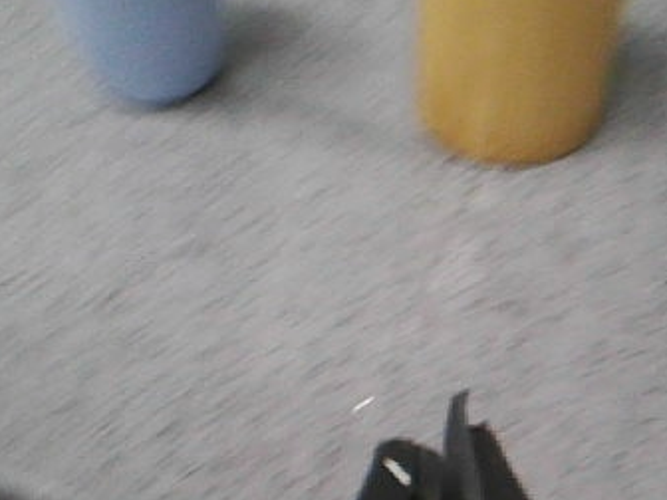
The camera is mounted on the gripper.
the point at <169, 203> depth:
37.9 cm.
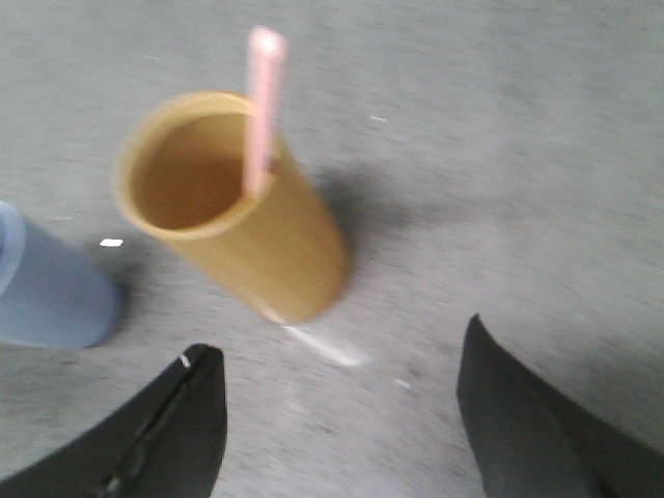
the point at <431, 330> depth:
30.6 cm.
